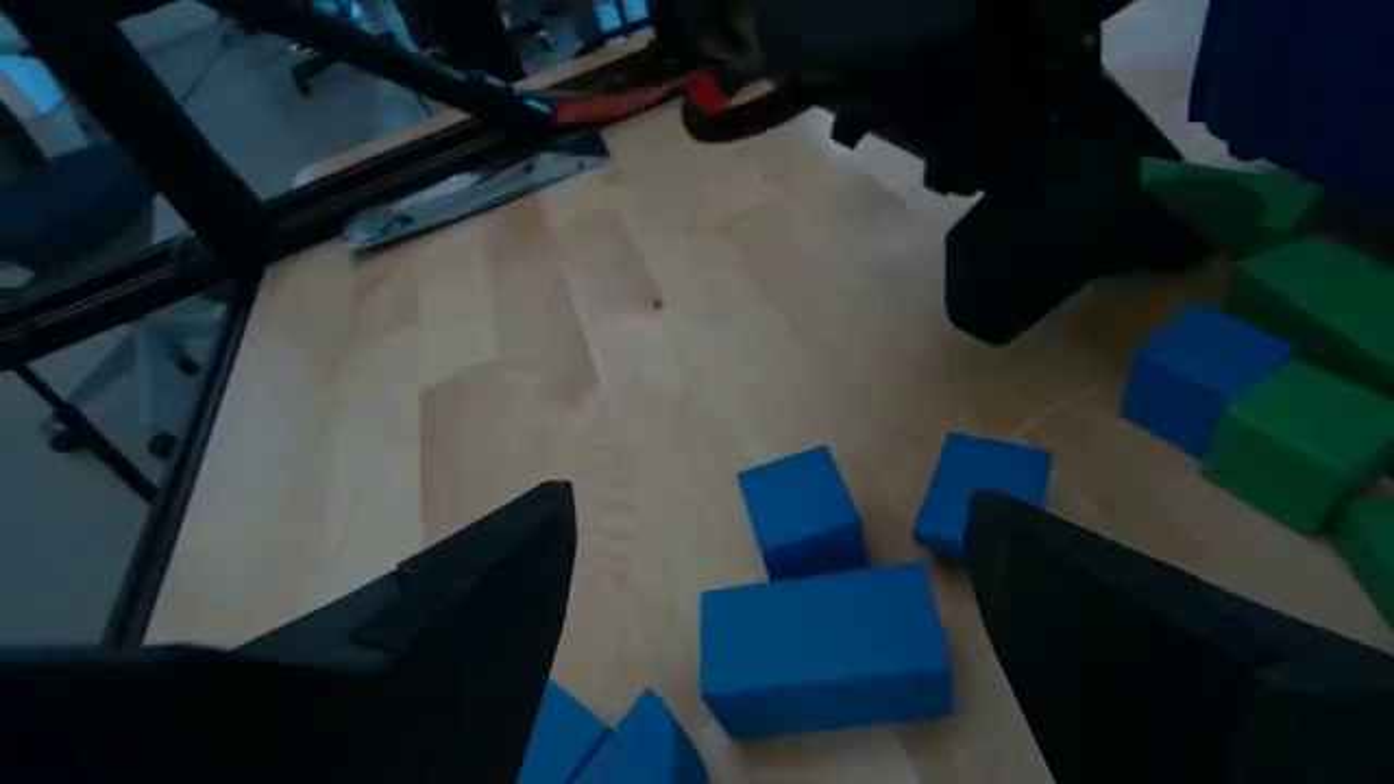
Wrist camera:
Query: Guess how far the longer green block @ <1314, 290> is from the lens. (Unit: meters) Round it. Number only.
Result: 0.21
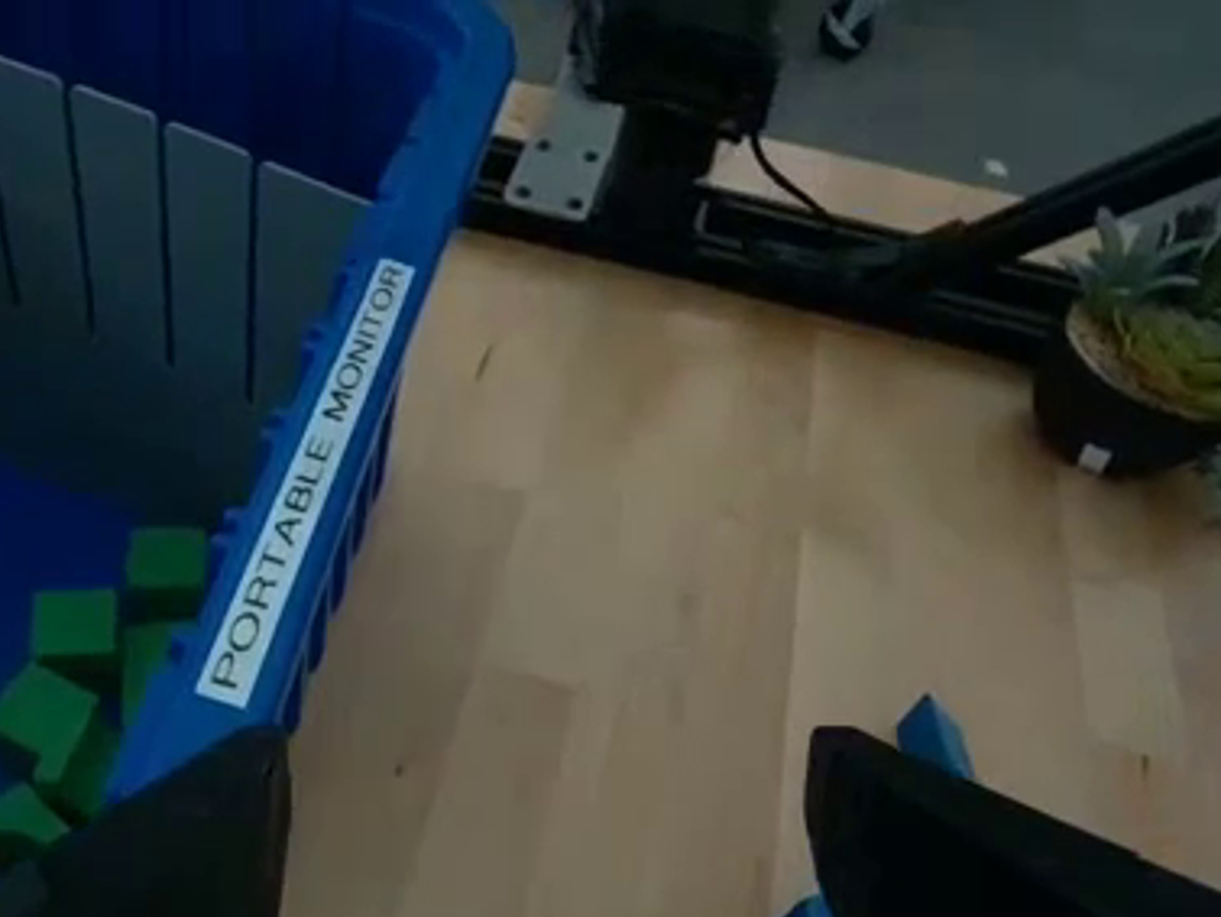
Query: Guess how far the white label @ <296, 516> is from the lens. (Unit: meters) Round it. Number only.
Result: 0.21
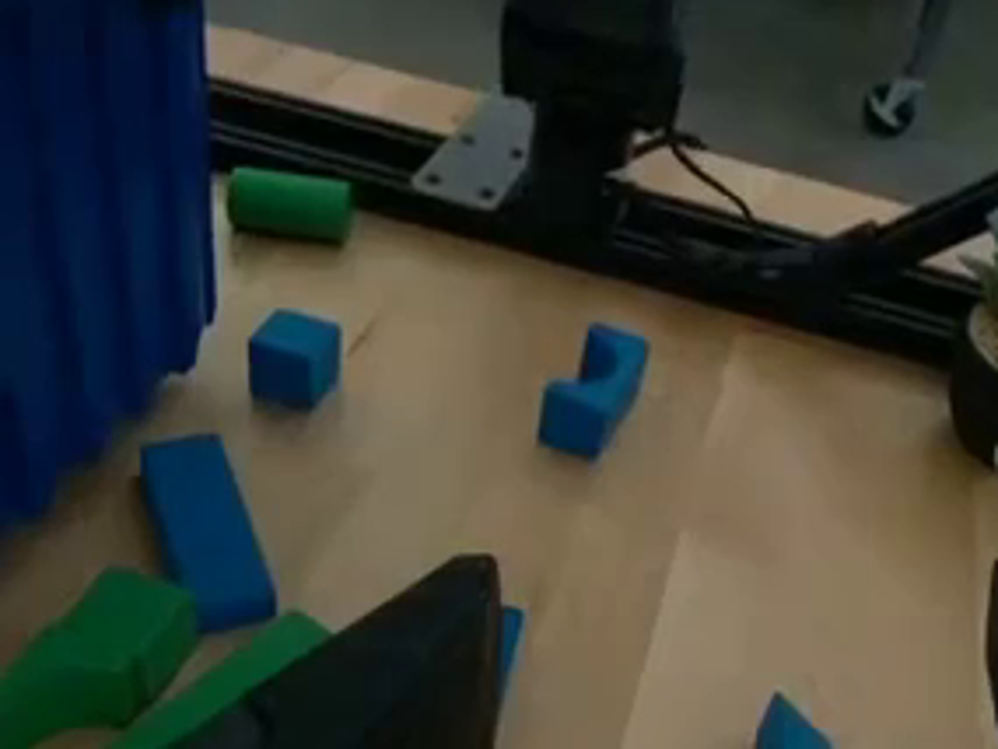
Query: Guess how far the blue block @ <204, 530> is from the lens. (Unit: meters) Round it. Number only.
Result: 0.41
